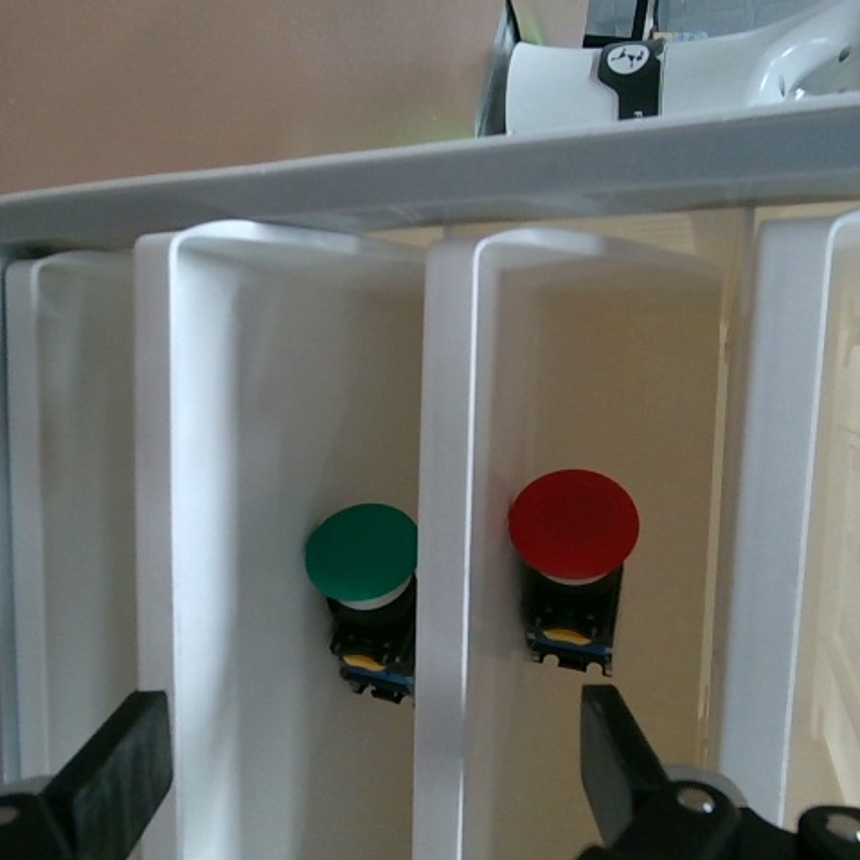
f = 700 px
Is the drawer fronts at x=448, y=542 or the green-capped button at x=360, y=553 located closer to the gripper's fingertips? The drawer fronts.
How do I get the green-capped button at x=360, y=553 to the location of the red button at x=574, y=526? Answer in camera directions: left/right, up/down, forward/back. 6.5 centimeters right, 1.1 centimeters up and 1.9 centimeters back.
